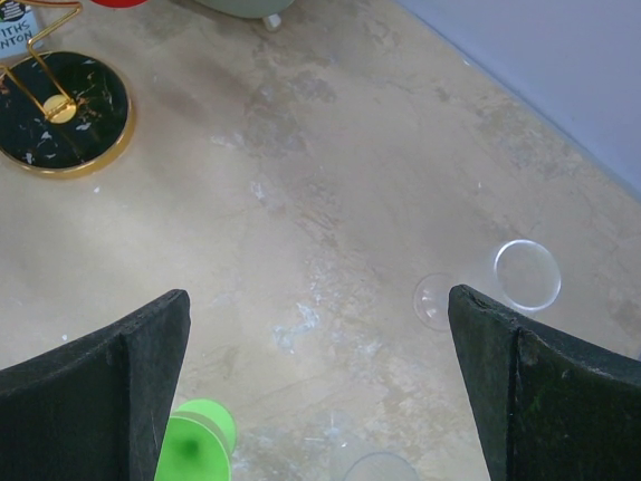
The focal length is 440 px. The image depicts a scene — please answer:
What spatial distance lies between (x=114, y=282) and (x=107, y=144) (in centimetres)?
15.6

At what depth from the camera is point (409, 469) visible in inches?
18.53

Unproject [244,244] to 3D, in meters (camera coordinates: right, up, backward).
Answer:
(-0.088, -0.005, -0.507)

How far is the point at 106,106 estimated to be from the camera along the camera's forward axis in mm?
503

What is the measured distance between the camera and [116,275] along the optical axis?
0.48 meters

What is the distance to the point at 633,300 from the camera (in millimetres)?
561

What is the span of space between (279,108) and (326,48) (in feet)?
0.38

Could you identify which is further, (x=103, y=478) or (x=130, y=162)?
(x=130, y=162)

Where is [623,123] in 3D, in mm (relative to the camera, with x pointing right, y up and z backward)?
(396, 153, -566)

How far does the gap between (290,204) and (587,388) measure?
0.47m

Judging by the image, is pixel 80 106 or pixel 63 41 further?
pixel 63 41

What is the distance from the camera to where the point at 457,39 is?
624 mm

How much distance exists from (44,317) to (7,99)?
0.25 metres

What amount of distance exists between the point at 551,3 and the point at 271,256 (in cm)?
44.4

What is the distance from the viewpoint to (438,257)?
53.7 centimetres

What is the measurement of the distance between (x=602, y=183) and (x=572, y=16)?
22.6 centimetres

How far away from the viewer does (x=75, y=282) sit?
1.540 feet

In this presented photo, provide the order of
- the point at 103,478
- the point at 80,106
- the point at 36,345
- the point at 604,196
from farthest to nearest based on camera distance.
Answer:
the point at 604,196 → the point at 80,106 → the point at 36,345 → the point at 103,478

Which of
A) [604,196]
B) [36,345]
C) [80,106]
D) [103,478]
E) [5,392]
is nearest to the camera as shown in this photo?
[5,392]

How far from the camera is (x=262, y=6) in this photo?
1.715ft

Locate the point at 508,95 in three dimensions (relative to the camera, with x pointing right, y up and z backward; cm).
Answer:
(26.5, 20.5, -61.5)

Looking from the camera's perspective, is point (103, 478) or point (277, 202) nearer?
point (103, 478)

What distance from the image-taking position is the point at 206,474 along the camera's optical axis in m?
0.30
